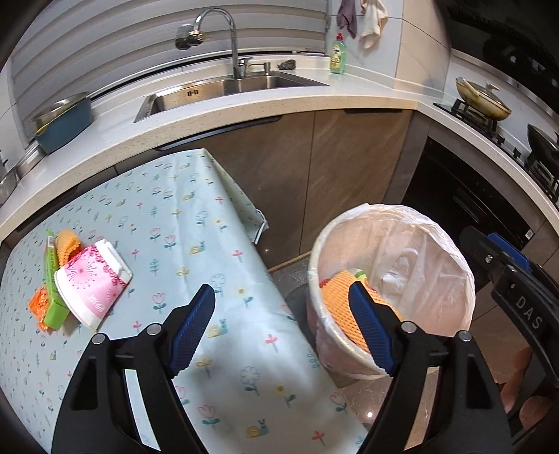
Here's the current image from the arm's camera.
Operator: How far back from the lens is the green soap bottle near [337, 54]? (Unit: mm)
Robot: Close to 733 mm.
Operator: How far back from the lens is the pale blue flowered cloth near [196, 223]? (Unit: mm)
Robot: Close to 256 mm.
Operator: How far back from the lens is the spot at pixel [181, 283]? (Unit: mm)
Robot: Close to 201 mm.
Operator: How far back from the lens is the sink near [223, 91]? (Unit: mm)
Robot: Close to 752 mm.
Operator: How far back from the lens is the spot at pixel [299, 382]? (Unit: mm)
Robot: Close to 141 mm.
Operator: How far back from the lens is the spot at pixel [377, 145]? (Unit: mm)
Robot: Close to 712 mm.
